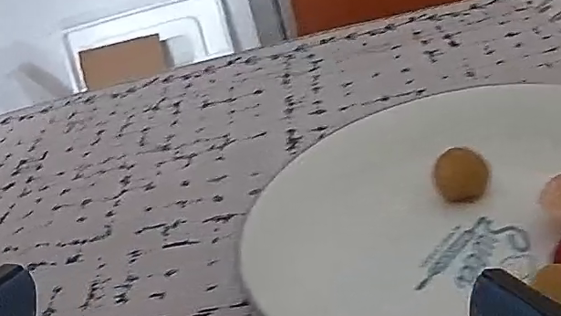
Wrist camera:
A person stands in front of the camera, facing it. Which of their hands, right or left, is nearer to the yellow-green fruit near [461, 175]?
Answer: left
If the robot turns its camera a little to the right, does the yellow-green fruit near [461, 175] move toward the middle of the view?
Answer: yes
